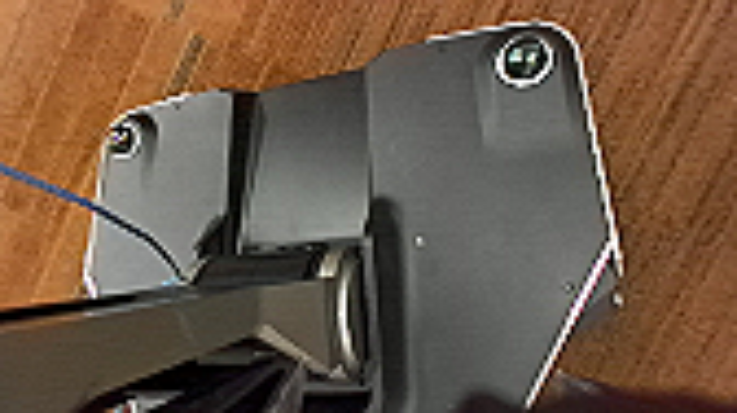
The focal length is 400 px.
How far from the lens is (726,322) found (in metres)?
0.556

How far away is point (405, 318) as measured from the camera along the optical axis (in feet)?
1.292

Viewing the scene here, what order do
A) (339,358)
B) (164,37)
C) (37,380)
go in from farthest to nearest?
(164,37) > (339,358) > (37,380)

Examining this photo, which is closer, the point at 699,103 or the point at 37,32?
the point at 699,103

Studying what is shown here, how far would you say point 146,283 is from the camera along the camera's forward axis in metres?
0.525

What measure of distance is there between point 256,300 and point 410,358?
18.7 centimetres

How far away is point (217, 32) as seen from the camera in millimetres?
868

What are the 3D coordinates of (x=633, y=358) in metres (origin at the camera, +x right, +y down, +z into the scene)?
(0.395, 0.225, 0.586)

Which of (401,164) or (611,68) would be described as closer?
(401,164)

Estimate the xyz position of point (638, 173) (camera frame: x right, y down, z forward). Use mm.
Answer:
(415, -50, 607)

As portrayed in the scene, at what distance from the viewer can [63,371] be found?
0.149m

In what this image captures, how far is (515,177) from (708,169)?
1.307ft

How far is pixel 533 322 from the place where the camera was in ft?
1.209

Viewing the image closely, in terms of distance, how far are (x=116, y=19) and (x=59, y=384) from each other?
107.5 centimetres

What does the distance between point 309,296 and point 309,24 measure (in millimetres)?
662

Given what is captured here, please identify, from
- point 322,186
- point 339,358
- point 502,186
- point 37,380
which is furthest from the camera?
point 322,186

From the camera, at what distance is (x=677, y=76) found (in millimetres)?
600

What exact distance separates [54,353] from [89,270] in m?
0.489

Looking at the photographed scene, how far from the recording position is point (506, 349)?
0.370 meters

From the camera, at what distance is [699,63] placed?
58.9 centimetres

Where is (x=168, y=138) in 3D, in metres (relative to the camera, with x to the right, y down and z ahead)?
(-0.275, -0.094, 0.548)

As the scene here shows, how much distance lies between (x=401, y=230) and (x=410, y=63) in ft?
0.615

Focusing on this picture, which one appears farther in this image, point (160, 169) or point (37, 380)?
point (160, 169)
